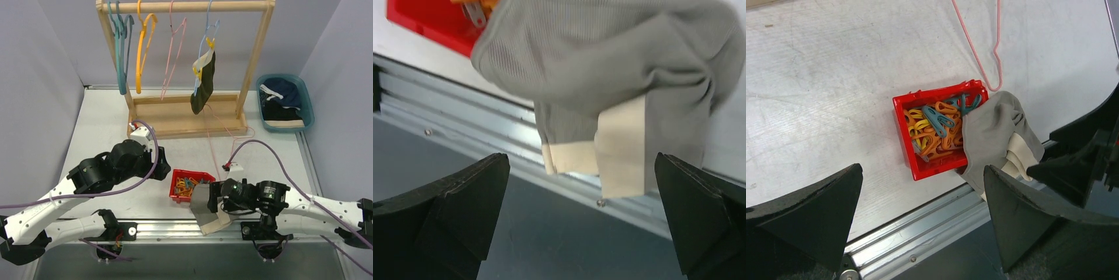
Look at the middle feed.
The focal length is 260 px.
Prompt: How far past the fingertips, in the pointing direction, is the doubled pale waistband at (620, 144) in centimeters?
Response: 3.2 cm.

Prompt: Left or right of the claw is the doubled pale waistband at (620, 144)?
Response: Right.

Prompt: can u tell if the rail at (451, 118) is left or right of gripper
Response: Left.

